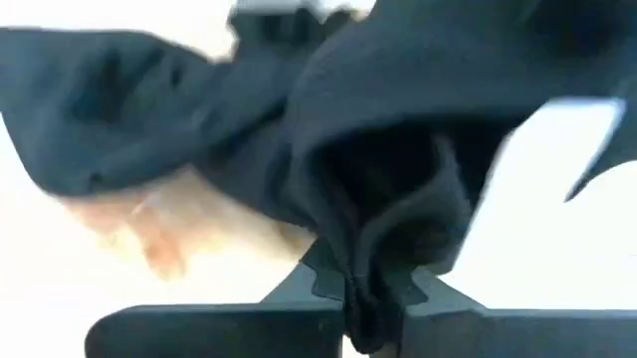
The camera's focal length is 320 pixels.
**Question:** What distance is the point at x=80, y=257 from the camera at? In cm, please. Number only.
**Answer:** 14.5

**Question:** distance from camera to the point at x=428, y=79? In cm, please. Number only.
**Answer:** 10.2

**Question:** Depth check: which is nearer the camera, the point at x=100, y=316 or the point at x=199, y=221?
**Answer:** point at x=100, y=316

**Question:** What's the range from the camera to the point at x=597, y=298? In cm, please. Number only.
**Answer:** 22.3

